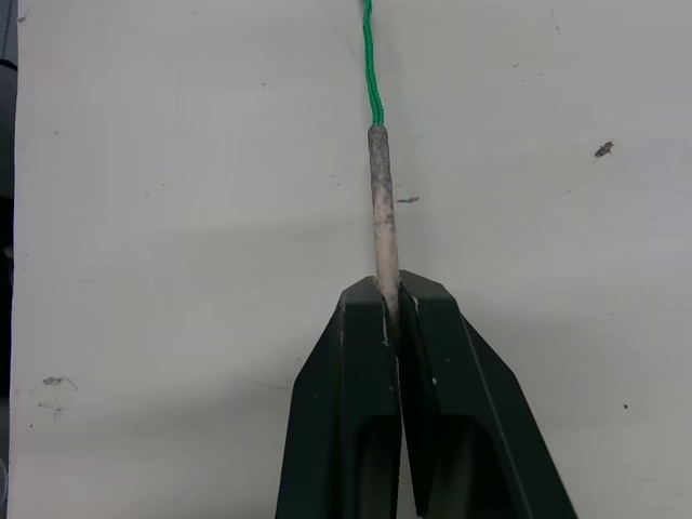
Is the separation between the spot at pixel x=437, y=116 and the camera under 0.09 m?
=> no
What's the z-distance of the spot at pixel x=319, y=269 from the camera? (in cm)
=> 10.6 cm
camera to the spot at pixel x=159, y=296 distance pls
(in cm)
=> 10.3 cm
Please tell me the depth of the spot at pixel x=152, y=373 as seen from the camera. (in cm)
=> 9.7 cm
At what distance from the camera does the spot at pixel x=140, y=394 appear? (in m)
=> 0.096 m
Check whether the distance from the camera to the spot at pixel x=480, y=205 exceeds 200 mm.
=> no
